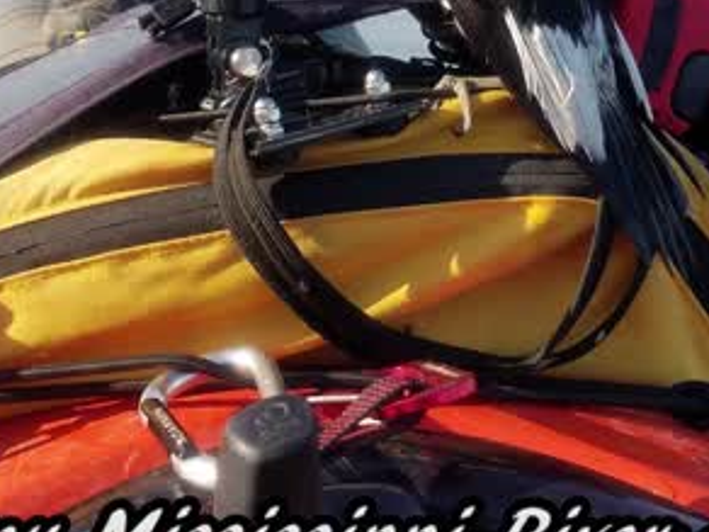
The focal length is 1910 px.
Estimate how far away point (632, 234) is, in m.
0.787
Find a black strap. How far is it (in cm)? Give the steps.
Pixel: (341, 309)
Endpoints: (219, 207), (583, 353)
Size in the image = √((583 - 219)² + (353 - 207)²) = 392 px
Real size ≈ 15.3 cm
Distance from the camera = focal length · real size / size in the image = 1910 · 15.3 / 392 = 74.5 cm
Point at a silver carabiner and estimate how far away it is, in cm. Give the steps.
Pixel: (178, 436)
Endpoints: (166, 450), (253, 348)
Size in the image = √((253 - 166)² + (450 - 348)²) = 134 px
Real size ≈ 4.8 cm
Distance from the camera = focal length · real size / size in the image = 1910 · 4.8 / 134 = 68.4 cm
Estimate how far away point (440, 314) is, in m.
0.778
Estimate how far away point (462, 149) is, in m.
0.801
